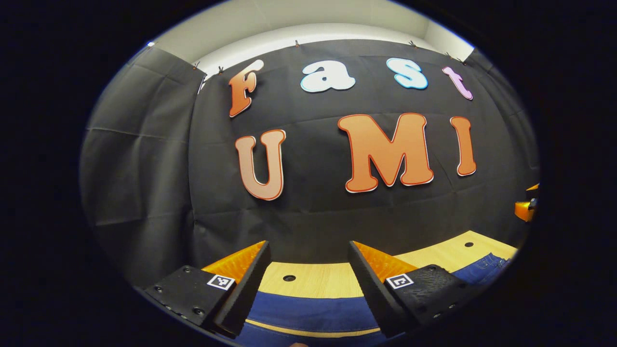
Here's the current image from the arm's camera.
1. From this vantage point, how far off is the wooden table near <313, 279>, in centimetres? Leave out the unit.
56.2
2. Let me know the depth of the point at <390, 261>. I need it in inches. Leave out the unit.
3.7
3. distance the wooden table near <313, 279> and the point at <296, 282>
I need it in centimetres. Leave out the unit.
7.7
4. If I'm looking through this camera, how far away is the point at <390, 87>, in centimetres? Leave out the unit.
46.3
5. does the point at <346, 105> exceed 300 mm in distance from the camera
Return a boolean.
True
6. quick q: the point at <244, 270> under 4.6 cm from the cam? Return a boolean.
False
